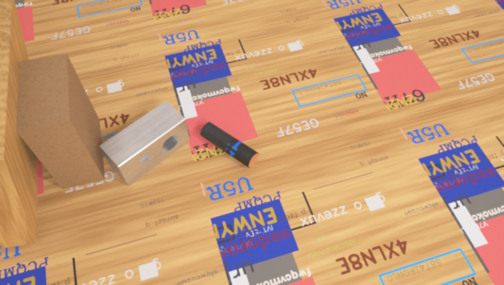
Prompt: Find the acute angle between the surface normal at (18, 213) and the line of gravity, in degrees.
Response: 90 degrees

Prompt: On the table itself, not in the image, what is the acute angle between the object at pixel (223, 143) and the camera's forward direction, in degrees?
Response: 53 degrees

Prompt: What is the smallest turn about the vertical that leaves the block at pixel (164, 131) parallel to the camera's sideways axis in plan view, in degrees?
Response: 44 degrees

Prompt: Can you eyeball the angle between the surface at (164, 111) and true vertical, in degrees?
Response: 90 degrees

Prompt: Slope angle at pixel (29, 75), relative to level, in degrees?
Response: 0 degrees

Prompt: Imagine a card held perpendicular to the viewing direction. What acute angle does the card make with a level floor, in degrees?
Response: 33 degrees

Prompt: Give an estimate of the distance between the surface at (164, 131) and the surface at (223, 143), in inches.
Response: 2 in

